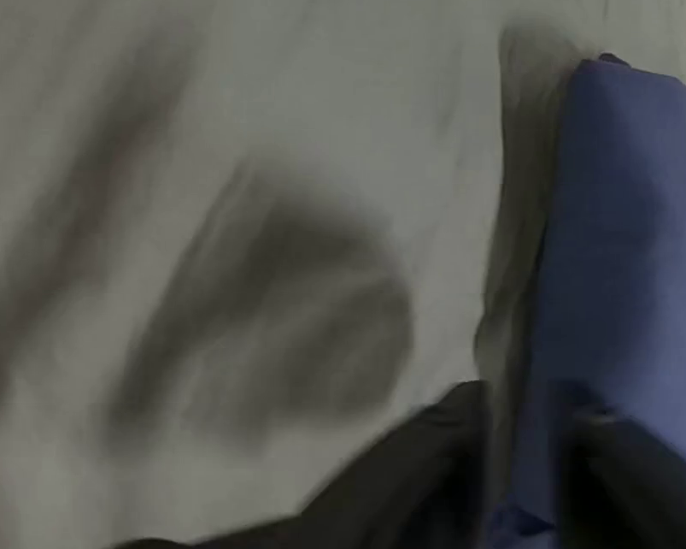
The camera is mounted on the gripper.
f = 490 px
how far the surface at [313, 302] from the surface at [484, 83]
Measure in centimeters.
around 9.3 centimeters
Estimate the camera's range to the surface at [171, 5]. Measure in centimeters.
around 10.4 centimeters
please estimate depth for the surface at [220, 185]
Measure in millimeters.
around 113 millimeters
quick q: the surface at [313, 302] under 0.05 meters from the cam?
no
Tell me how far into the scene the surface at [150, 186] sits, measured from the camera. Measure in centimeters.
around 10.6 centimeters
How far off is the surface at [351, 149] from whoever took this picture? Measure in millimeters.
around 129 millimeters
